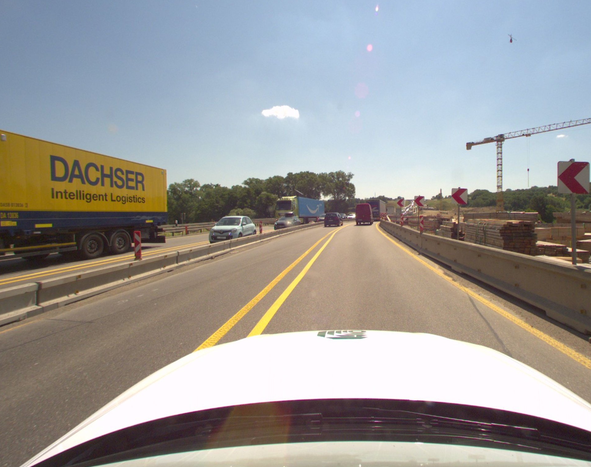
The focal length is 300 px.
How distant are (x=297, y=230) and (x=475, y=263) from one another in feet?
67.0

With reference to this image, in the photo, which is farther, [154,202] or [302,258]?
[154,202]

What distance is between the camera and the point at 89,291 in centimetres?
651

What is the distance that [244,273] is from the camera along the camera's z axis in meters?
8.41

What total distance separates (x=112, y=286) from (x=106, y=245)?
23.2ft

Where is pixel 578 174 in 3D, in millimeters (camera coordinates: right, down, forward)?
(4402, -895, 4005)

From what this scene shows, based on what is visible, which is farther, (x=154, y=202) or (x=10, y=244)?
(x=154, y=202)

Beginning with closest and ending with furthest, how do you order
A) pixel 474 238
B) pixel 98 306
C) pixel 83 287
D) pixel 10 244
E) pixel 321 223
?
1. pixel 98 306
2. pixel 83 287
3. pixel 10 244
4. pixel 474 238
5. pixel 321 223

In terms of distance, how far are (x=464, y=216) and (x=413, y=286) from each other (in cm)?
2031

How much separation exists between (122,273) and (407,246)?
1129 centimetres

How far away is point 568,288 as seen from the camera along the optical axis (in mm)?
3721

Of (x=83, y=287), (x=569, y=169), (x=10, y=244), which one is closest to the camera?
(x=569, y=169)

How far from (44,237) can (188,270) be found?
498cm

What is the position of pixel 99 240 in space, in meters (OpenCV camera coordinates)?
(-7.36, 0.22, 12.77)

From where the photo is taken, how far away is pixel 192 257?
407 inches

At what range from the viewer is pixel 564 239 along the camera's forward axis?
1653cm

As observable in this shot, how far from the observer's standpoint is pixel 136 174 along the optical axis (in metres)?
14.4

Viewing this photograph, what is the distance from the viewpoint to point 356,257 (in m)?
10.8

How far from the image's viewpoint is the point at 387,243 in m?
15.3

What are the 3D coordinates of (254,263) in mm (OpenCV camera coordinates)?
(-1223, 942, 10032)

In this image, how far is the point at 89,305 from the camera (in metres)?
6.03

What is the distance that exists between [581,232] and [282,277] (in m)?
17.8

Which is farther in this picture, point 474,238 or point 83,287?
point 474,238
